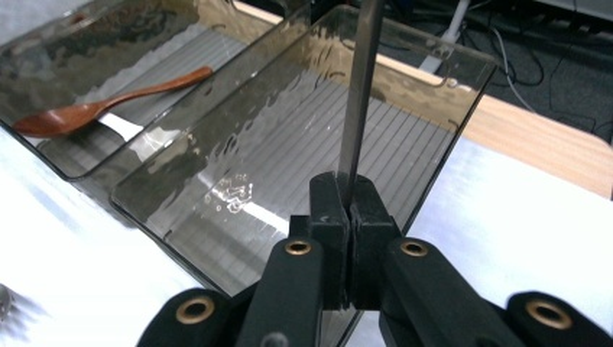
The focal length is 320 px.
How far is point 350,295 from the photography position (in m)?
0.081

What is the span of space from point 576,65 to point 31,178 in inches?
71.87

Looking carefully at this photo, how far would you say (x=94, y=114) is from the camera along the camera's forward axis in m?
0.292

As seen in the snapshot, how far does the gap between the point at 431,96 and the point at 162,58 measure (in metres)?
0.305

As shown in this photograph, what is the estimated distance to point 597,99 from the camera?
4.059 feet

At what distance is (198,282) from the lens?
0.228 m

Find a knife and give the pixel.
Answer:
[359, 94]

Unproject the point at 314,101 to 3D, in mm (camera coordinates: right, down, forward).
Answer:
(9, -75, 329)

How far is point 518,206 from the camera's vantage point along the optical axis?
261 mm

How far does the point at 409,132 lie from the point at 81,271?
0.992 ft

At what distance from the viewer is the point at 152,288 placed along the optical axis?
229 millimetres

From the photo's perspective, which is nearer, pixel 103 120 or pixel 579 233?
pixel 579 233

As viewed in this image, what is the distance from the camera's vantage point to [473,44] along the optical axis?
1.437 meters

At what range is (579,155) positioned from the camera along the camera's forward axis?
0.298 metres

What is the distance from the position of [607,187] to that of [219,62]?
40.8 centimetres

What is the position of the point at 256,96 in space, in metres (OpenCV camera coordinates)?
(-0.040, -0.063, 0.256)

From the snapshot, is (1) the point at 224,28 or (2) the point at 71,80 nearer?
(2) the point at 71,80

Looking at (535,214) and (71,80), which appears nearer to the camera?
(535,214)
